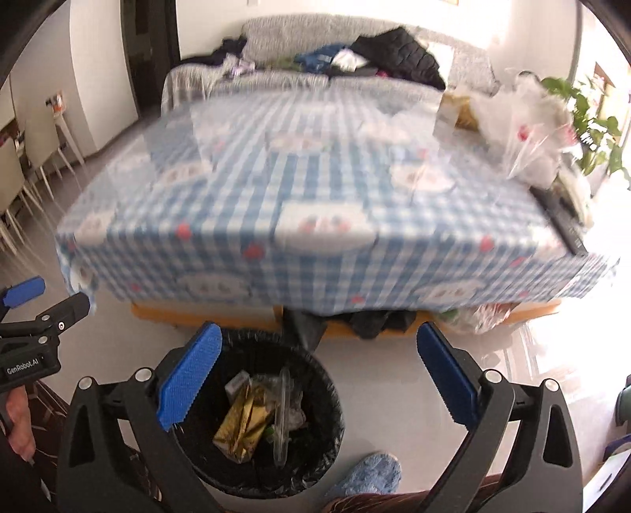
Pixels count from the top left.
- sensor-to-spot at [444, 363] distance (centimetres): 7.9
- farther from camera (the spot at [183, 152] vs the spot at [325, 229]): spot at [183, 152]
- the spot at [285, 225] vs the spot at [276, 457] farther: spot at [276, 457]
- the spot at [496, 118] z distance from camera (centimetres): 33.0
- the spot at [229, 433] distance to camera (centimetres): 34.7
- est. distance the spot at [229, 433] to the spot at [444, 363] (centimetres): 45.7
